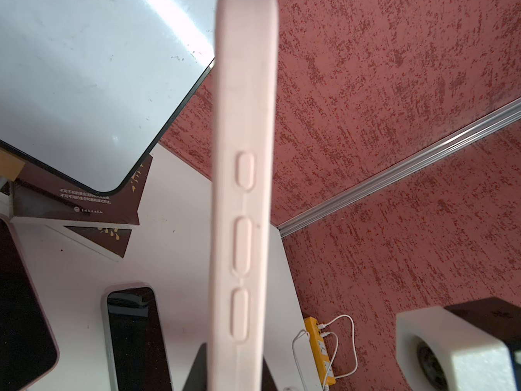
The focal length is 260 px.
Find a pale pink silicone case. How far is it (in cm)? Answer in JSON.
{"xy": [246, 7], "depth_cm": 4.8}
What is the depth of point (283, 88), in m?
0.530
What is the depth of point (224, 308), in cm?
5.4
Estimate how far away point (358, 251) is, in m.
0.792
